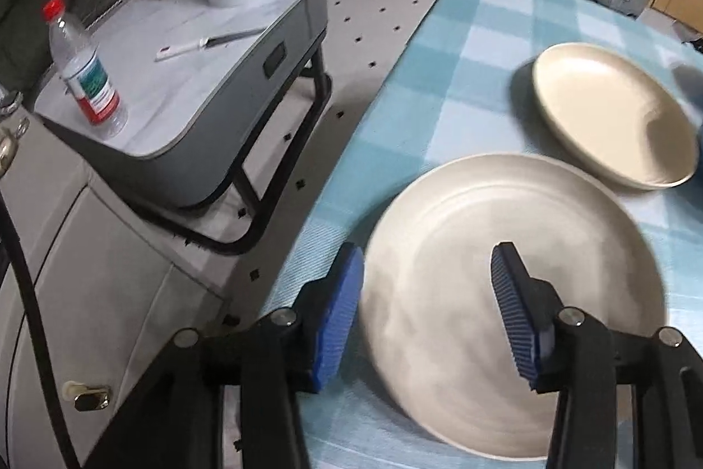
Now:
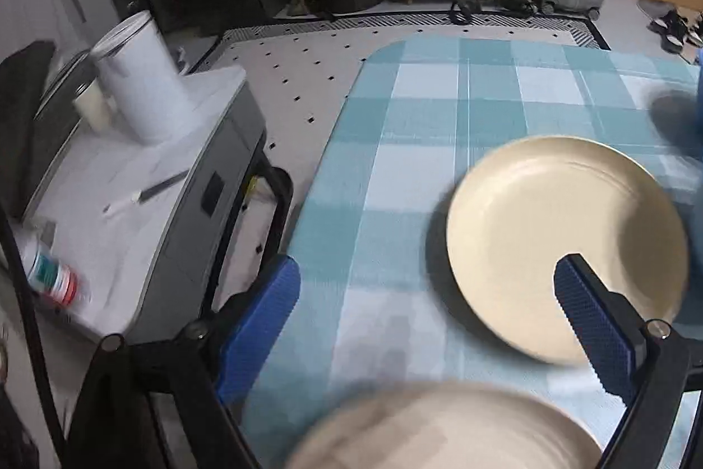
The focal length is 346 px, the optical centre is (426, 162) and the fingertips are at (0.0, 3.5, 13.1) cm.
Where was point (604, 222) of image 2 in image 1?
[637, 116]
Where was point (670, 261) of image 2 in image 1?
[684, 151]
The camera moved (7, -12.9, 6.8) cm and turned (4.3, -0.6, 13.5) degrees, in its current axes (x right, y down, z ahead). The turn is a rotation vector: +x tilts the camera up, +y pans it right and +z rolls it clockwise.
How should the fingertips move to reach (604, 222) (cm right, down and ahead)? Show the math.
Match in image 1: (637, 116)
Lens distortion: too large to triangulate
Depth ≈ 26.2 cm
Right of the camera ≈ 15.0 cm
Down from the camera ≈ 5.2 cm
Offset = (right, down, depth) − fingertips = (15.0, 5.2, 26.2) − (0.0, 3.5, 13.1) = (15.0, 1.7, 13.1) cm
Would the fingertips close on that exact spot? no
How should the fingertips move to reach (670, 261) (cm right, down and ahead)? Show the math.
Match in image 1: (684, 151)
Lens distortion: too large to triangulate
Depth ≈ 21.5 cm
Right of the camera ≈ 19.2 cm
Down from the camera ≈ 7.9 cm
Offset = (right, down, depth) − fingertips = (19.2, 7.9, 21.5) − (0.0, 3.5, 13.1) = (19.2, 4.4, 8.4) cm
Would the fingertips close on that exact spot? no
